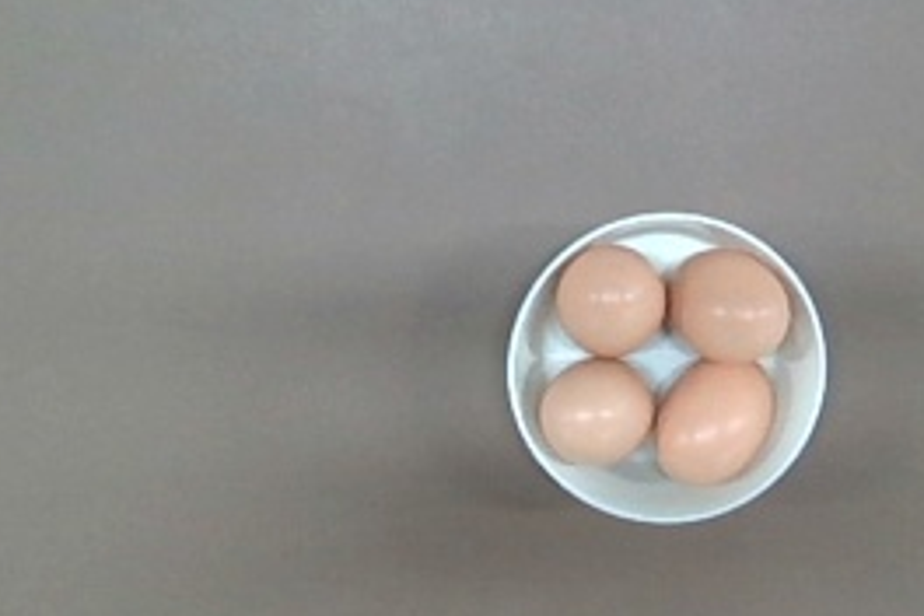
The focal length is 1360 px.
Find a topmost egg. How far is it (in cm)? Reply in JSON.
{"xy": [610, 299], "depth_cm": 50.1}
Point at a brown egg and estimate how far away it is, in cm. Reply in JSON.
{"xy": [712, 432], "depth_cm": 50.7}
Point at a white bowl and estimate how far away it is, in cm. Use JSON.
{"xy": [624, 491], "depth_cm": 52.5}
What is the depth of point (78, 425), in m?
0.558
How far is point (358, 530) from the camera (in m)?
0.566
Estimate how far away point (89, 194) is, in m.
0.544
